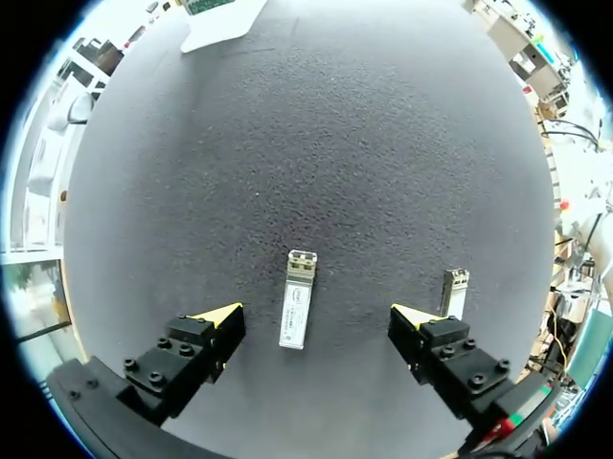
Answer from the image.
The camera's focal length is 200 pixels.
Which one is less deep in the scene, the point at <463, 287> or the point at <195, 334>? The point at <195, 334> is in front.
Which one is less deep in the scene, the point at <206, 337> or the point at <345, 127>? The point at <206, 337> is in front.
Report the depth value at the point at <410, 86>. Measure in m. About 0.109m from the camera.
